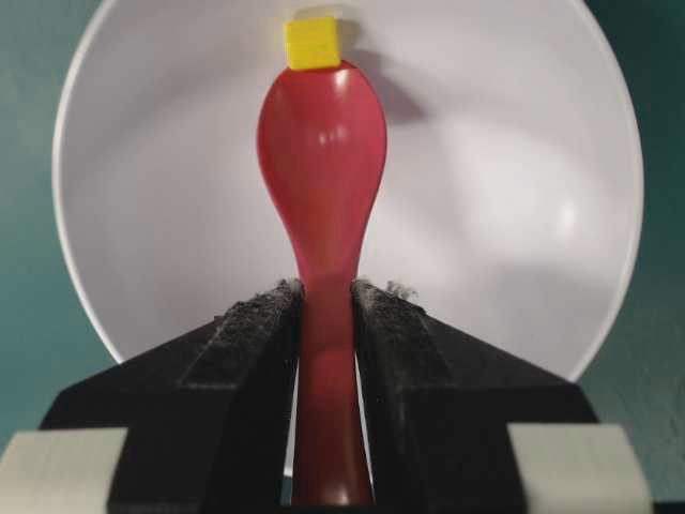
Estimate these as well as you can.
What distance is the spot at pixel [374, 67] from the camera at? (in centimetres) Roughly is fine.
20 cm.
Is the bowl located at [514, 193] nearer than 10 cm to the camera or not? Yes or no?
no
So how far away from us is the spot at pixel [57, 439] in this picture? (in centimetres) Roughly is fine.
Close to 7 cm.
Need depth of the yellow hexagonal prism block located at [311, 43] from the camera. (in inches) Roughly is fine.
The yellow hexagonal prism block located at [311, 43] sits about 7 in away.
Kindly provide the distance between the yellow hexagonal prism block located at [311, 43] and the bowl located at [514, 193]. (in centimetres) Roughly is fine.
That's roughly 7 cm.
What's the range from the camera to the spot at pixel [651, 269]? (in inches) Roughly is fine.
It's 9 in away.
